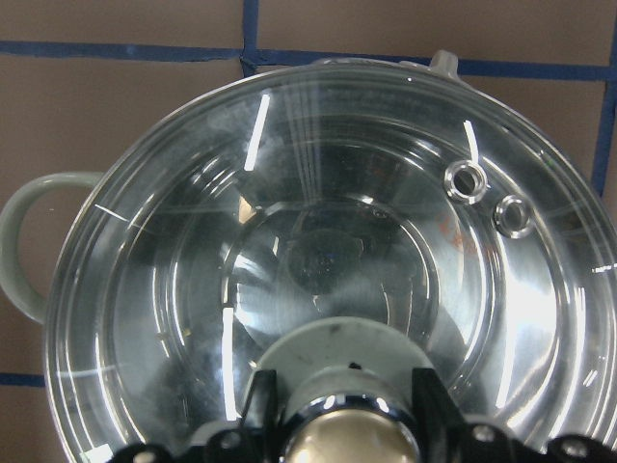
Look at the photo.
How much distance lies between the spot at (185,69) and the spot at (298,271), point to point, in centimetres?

15.6 centimetres

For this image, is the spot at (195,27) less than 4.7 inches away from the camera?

no

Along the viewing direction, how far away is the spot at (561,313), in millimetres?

200 millimetres

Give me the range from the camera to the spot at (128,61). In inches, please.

11.7 inches

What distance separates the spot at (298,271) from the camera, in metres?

0.259 metres

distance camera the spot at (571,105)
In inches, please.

11.7 inches

